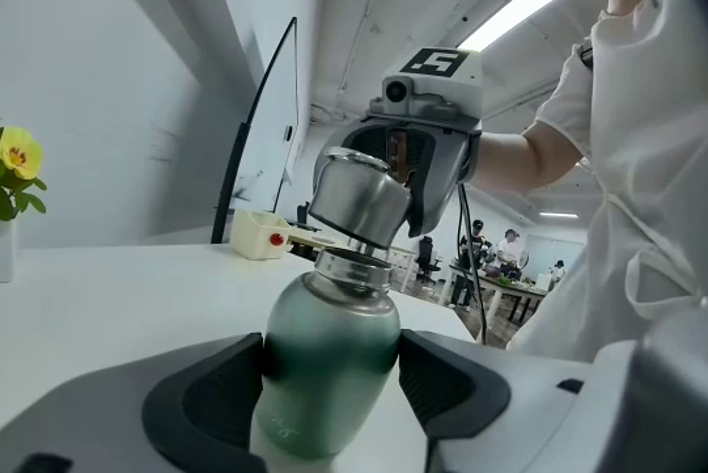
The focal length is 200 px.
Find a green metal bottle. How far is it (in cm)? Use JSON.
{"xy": [326, 357], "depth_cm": 8.0}
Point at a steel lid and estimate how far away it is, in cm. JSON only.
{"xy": [360, 197], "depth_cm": 8.3}
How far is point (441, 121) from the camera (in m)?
0.127
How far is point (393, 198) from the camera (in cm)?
8.6
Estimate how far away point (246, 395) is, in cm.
7.5
